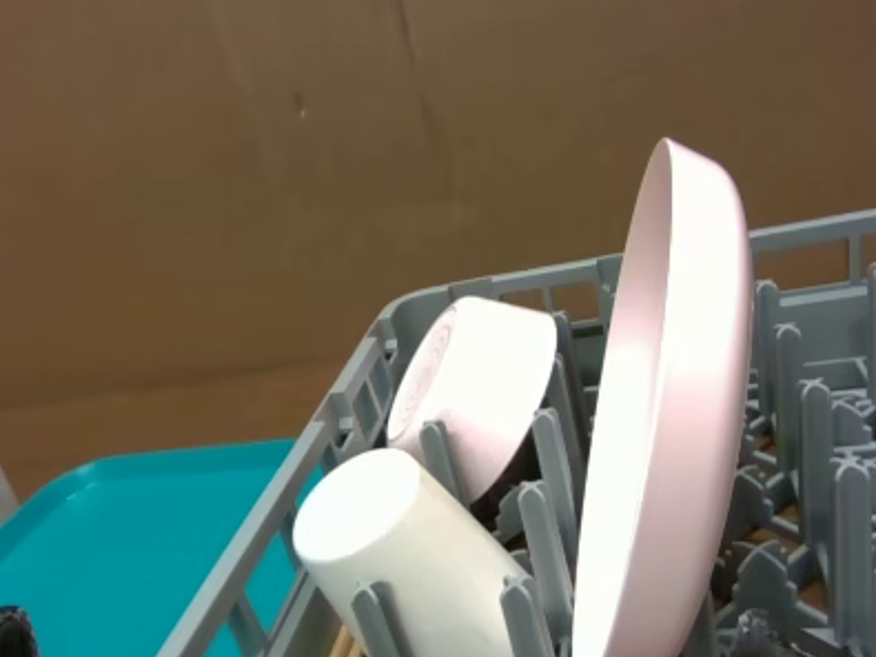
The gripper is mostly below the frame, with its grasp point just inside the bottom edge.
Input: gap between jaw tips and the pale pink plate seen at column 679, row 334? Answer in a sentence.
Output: The pale pink plate seen at column 679, row 334 is located 4.3 inches from the end effector's fingertips.
